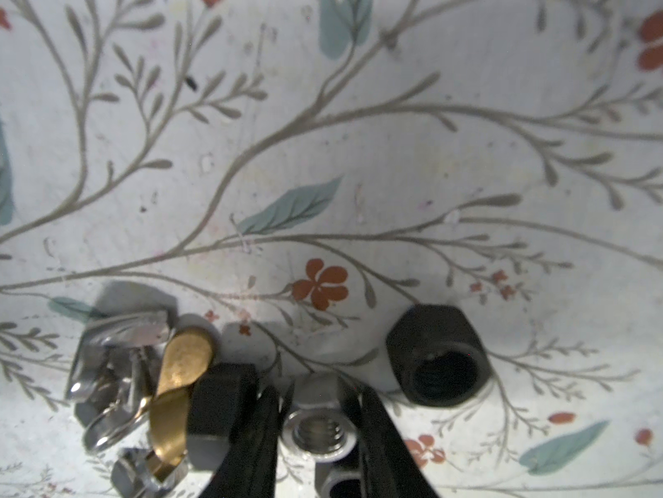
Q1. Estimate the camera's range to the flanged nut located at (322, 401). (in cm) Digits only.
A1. 8.1

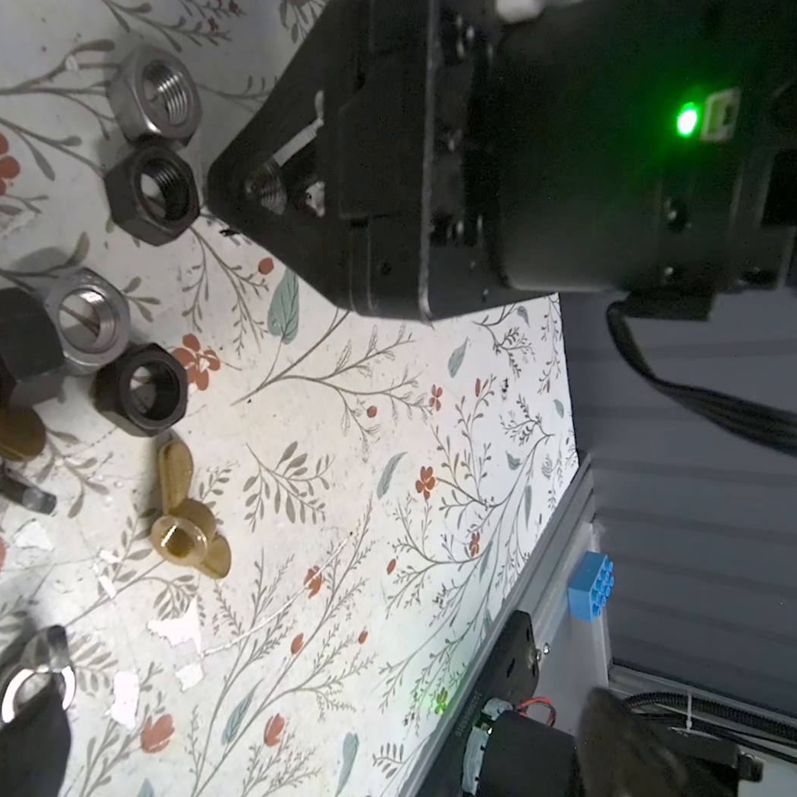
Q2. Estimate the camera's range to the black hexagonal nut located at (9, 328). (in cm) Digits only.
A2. 11.4

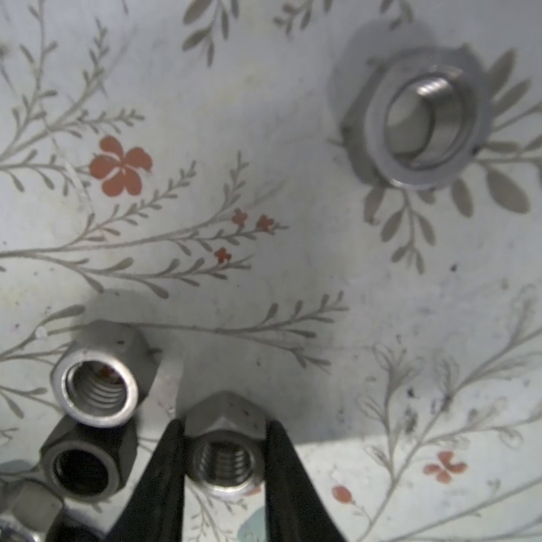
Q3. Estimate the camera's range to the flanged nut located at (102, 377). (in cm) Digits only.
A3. 8.9

